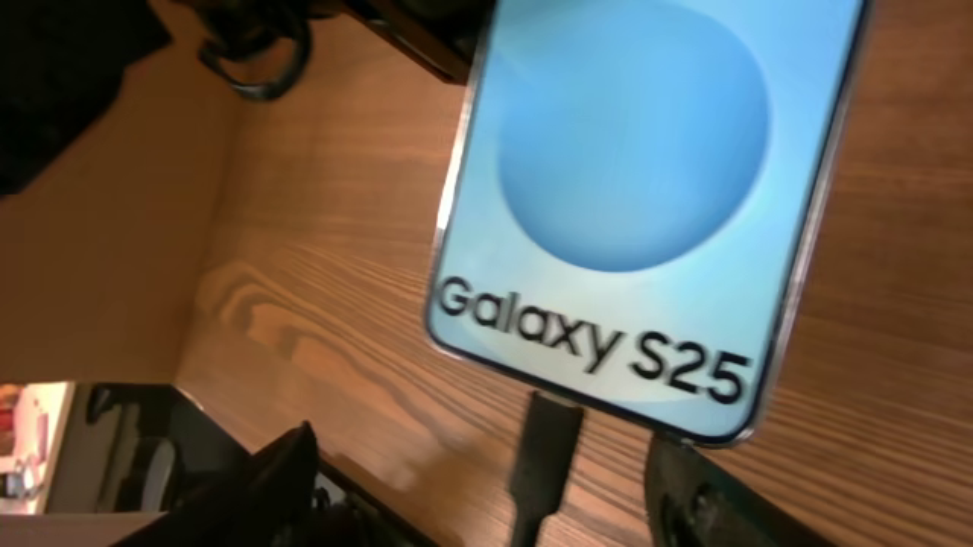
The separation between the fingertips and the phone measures 5.6 cm.
